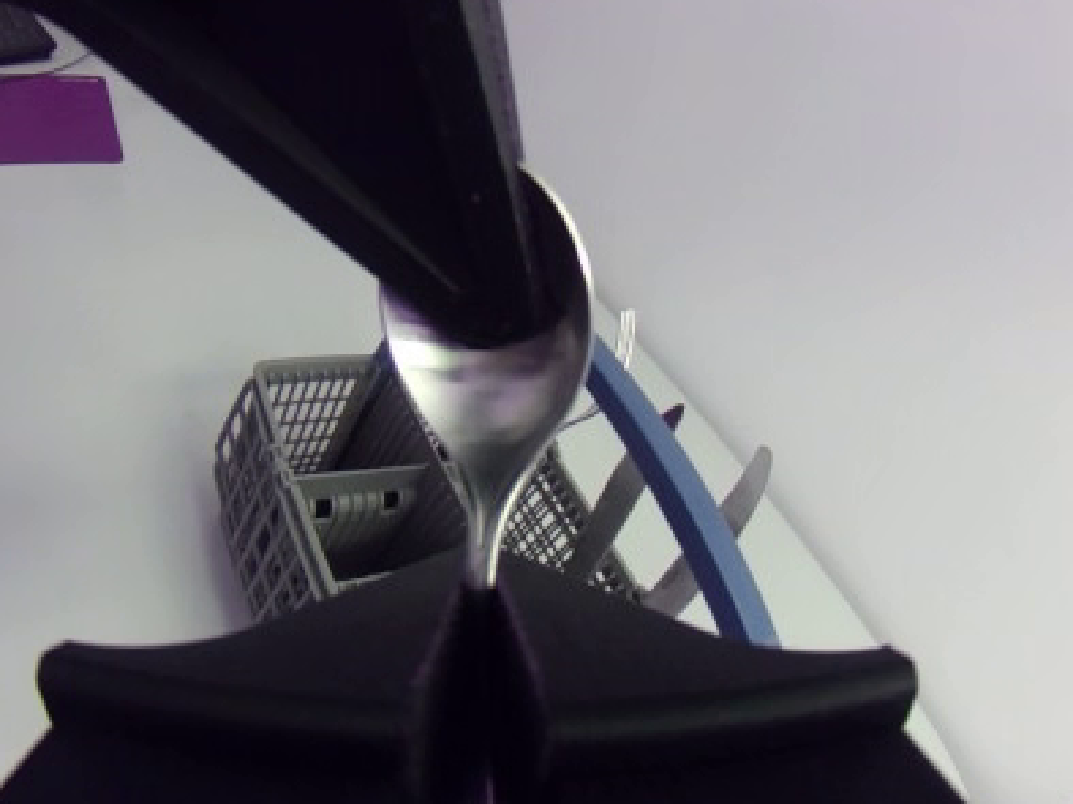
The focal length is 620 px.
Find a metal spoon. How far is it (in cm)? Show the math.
Location: (491, 396)
Edges: (419, 408), (589, 350)
Size in the image = sqrt((589 - 419)**2 + (408 - 350)**2) = 180 px
Physical size ~ 2.5 cm
Depth = focal length * physical size / size in the image = 620 * 2.5 / 180 = 8.6 cm
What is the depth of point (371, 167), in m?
0.07
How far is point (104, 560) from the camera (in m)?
0.28
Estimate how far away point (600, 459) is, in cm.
55.6
